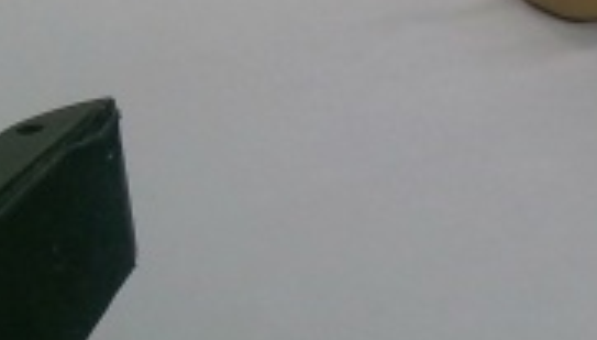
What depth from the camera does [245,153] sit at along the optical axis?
10.15 inches

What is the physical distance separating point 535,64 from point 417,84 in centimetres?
6.3

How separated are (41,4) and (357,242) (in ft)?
0.672

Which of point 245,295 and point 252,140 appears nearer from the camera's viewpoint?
point 245,295

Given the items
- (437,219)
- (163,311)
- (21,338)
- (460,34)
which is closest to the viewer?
(21,338)

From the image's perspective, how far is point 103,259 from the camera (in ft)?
0.291

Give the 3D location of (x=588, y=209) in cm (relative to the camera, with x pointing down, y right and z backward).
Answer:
(1.4, 10.0, -23.6)

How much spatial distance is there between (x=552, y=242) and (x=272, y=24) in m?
0.174

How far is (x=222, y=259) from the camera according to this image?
8.53 inches

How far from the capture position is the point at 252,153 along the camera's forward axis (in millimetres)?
258

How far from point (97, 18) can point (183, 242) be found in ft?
0.510

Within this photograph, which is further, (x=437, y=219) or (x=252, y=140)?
(x=252, y=140)

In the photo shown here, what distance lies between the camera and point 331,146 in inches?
10.29

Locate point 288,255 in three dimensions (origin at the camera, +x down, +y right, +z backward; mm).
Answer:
(25, -2, -218)

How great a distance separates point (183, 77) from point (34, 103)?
5.5cm

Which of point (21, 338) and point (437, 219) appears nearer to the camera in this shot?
point (21, 338)

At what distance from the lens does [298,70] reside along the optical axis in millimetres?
304

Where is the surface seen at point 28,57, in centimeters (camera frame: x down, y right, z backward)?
(-4.6, -10.7, -30.4)

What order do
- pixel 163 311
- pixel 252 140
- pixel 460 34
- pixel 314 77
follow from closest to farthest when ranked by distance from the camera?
pixel 163 311 < pixel 252 140 < pixel 314 77 < pixel 460 34

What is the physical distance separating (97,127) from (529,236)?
0.171 meters

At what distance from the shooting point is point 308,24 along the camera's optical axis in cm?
34.0

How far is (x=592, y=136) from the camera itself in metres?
0.270

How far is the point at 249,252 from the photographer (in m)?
0.219
